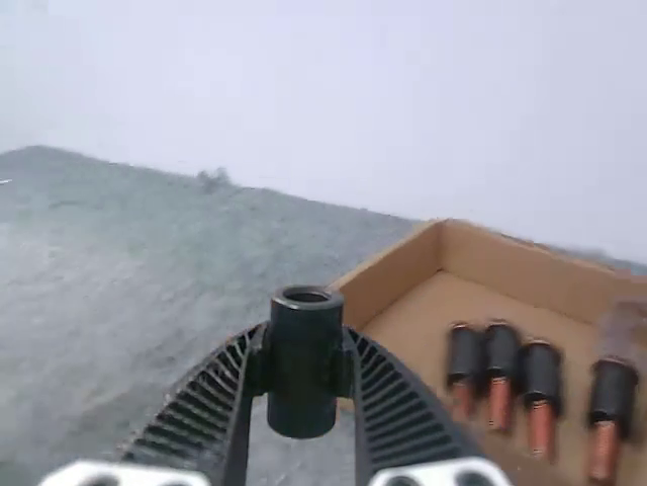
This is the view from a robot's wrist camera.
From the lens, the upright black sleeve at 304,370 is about 0.11m away.
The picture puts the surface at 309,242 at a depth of 0.37m.
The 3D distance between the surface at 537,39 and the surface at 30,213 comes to 0.44m.
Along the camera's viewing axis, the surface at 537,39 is 0.31m out.
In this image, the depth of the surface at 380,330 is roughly 0.27m.
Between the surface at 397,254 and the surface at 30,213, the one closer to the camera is the surface at 397,254.
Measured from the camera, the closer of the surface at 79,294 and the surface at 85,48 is the surface at 79,294.
